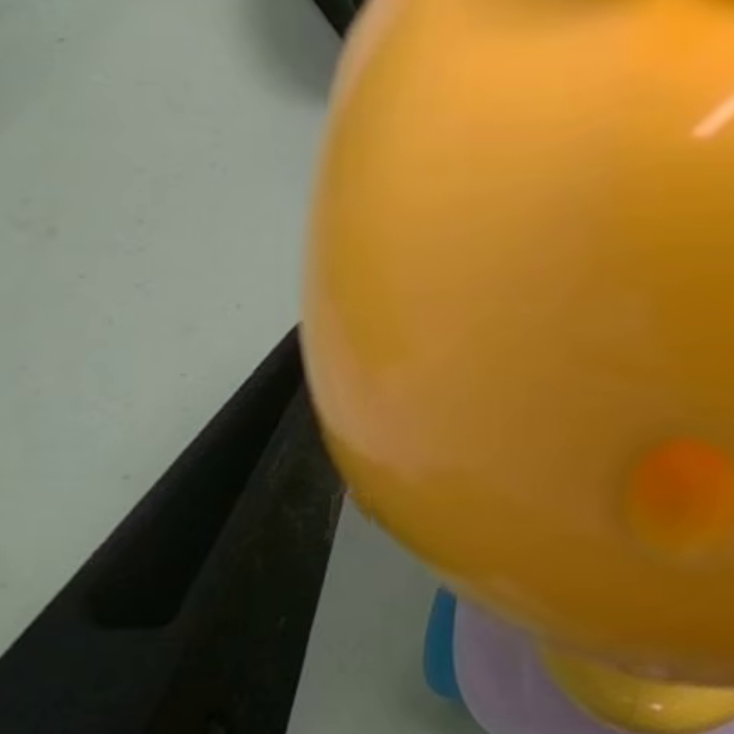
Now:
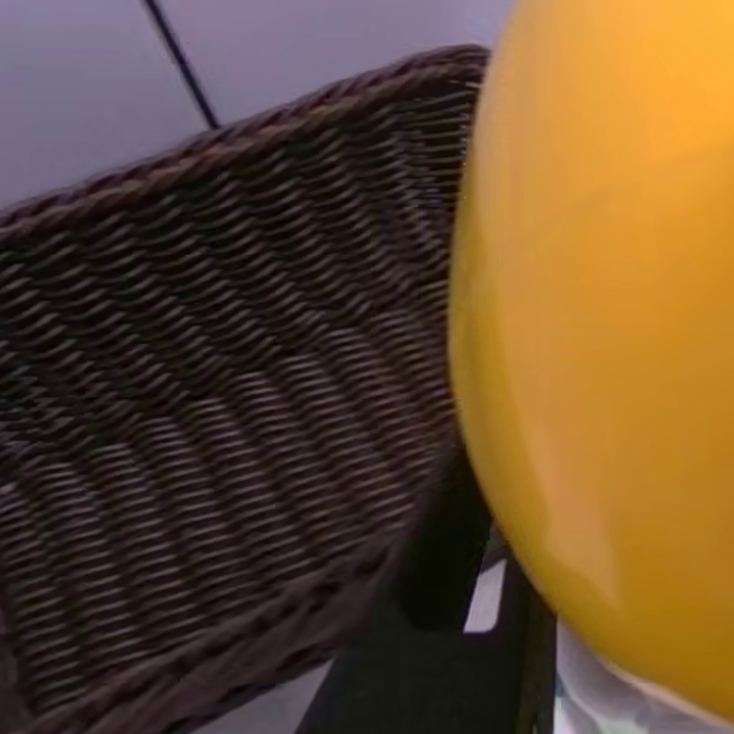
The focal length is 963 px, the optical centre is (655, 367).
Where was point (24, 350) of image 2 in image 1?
out of view
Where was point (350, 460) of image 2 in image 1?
out of view
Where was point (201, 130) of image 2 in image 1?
out of view
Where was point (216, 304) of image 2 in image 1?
out of view
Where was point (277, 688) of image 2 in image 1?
out of view
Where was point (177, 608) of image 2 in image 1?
out of view
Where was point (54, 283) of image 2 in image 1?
out of view
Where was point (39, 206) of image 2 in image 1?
out of view
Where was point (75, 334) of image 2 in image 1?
out of view
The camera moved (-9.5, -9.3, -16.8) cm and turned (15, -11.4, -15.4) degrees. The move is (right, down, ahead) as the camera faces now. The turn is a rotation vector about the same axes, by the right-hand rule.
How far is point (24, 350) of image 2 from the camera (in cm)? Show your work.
Same point in image 1: out of view, so can't triangulate
Depth ≈ 35.7 cm
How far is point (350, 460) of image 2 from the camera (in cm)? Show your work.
Same point in image 1: out of view, so can't triangulate
Depth ≈ 38.3 cm
